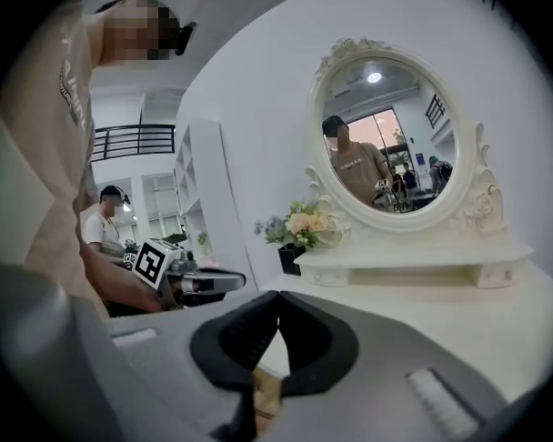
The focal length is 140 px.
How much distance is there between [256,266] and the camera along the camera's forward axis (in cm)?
104.1

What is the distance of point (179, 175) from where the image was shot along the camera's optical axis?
4.517 ft

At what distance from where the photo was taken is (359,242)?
43.8 cm

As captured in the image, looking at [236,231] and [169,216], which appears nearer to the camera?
[236,231]

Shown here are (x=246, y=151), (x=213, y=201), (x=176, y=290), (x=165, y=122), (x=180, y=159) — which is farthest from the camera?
(x=165, y=122)

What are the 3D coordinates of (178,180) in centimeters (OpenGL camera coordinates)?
(-114.0, 47.2, -138.1)

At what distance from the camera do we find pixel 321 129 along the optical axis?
458 mm

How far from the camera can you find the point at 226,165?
3.413ft

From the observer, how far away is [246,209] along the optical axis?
0.963 meters

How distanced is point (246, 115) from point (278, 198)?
0.601 metres

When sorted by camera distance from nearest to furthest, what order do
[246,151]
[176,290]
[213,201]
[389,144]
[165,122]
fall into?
[176,290]
[389,144]
[246,151]
[213,201]
[165,122]

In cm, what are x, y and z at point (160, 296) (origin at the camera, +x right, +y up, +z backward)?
(-19.3, -12.6, -17.2)

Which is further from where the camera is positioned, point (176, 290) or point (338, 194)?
point (338, 194)

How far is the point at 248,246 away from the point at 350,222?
0.785 metres

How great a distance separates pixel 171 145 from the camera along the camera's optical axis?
2.641 metres

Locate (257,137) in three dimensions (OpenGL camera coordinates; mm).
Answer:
(-109, 483, -725)

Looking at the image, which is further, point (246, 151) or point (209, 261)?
point (209, 261)

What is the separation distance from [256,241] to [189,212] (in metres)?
0.917

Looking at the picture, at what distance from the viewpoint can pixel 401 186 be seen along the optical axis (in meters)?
0.347

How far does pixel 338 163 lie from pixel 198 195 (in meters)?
0.898

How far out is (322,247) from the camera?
20.60 inches

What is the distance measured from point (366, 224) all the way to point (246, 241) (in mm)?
858

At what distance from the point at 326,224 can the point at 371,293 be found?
254 mm
